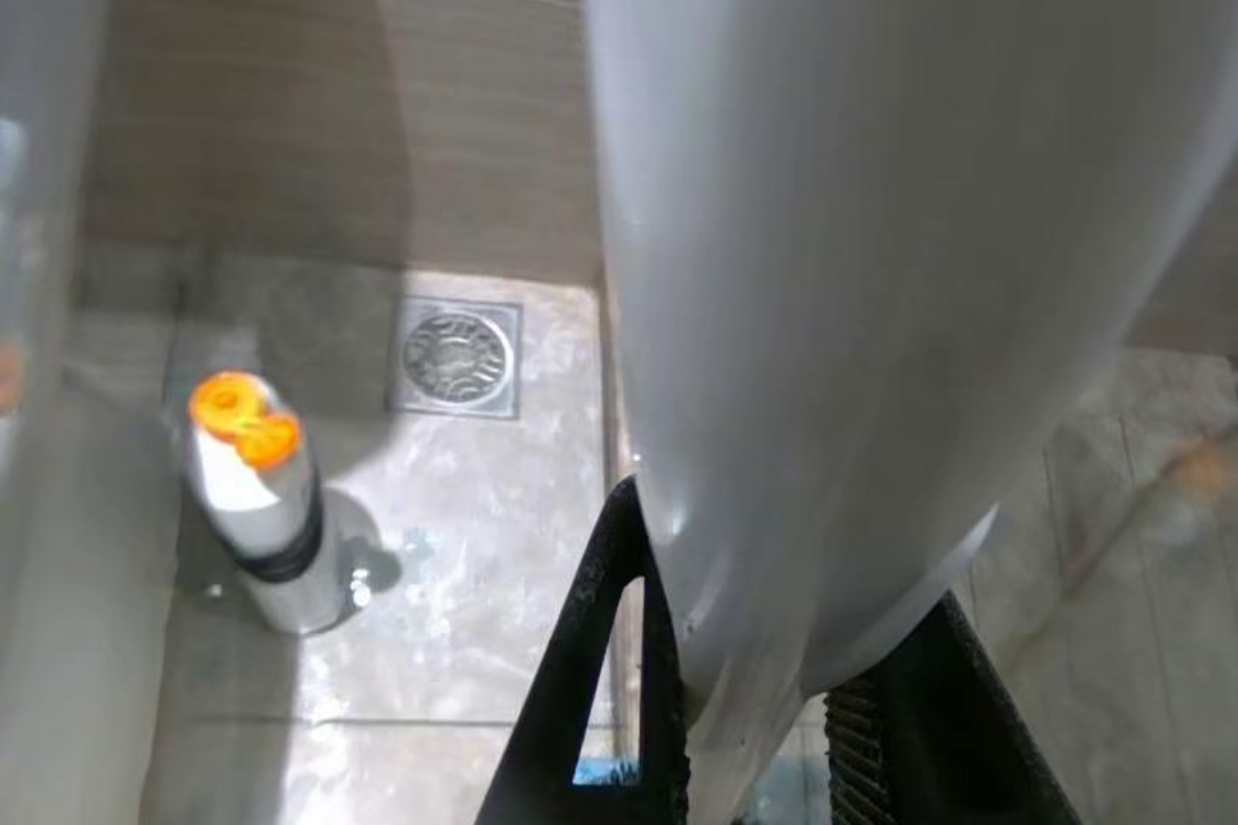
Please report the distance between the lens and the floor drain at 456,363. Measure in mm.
775 mm

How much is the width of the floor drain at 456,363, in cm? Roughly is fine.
9 cm

